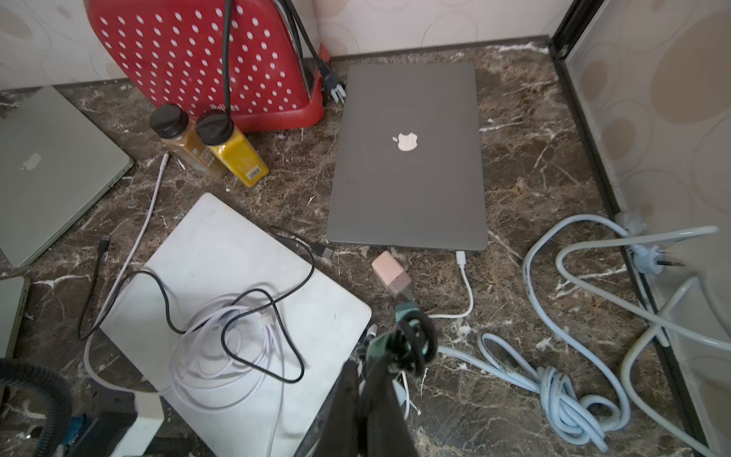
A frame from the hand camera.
Prompt: narrower than 0.3 m, the grey laptop at pixel (407, 192)? (yes/no)
Response: Yes.

